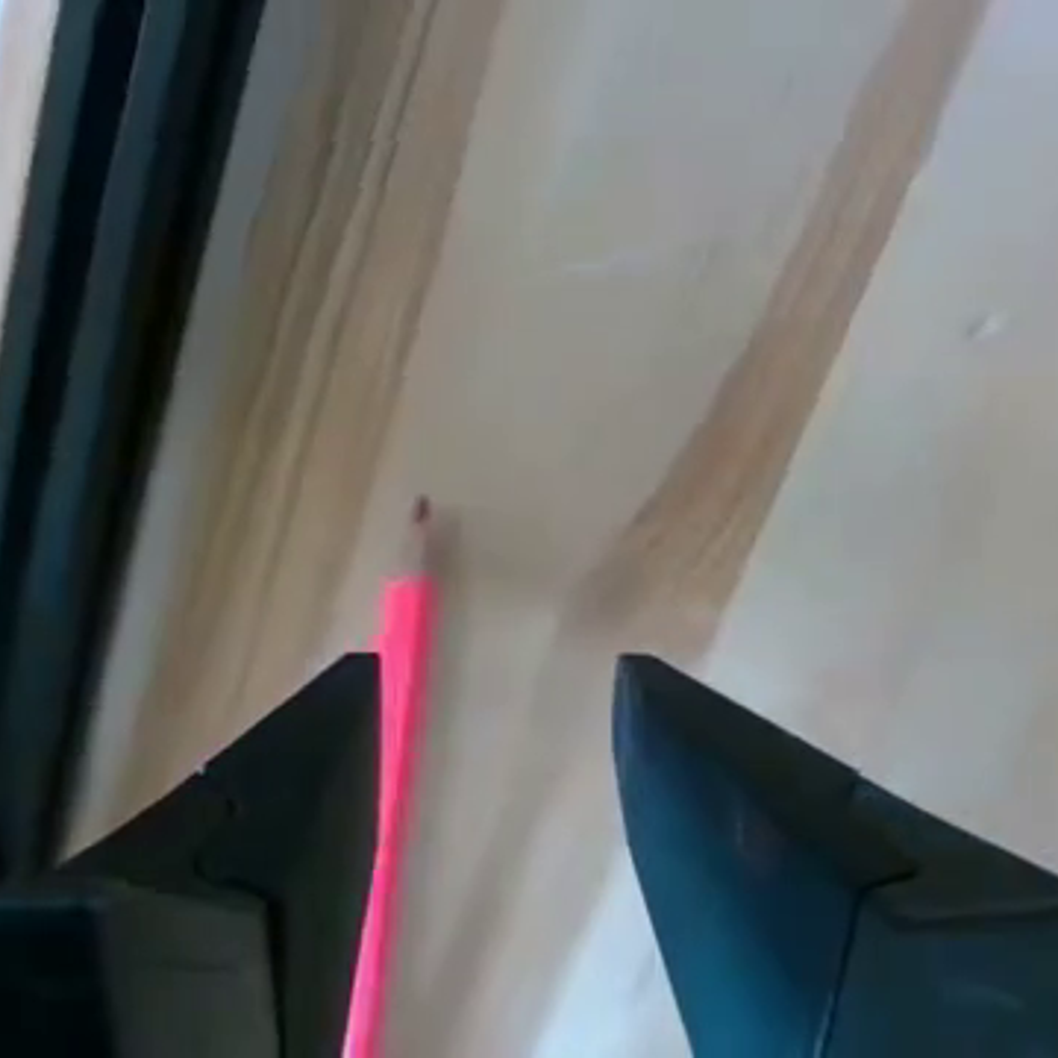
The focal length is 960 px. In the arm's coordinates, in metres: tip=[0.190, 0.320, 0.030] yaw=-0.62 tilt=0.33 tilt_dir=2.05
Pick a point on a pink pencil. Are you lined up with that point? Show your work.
Pink pencil: at (404, 645)
Spot straight below the gripper: (567, 616)
Offset right in the image ≈ -0.025 m
Offset up in the image ≈ -0.006 m
Image right, in the arm's axes = (cos(yaw), sin(yaw)) = (cos(-0.62), sin(-0.62)) = (0.814, -0.581)
Image up, in the arm's axes = (-sin(yaw), cos(yaw)) = (0.581, 0.814)
Move = offset right × image right + offset up × image up = -0.025 × (0.814, -0.581) + (-0.006) × (0.581, 0.814) = (-0.024, 0.010) m
Goal = tip + move = (0.190, 0.320) + (-0.024, 0.010) = (0.166, 0.330) m
Distance to move = √((-0.024)² + 0.010²) = 0.026 m
Lined up (within 0.02 m)? 0.026 ≥ 0.02, so no
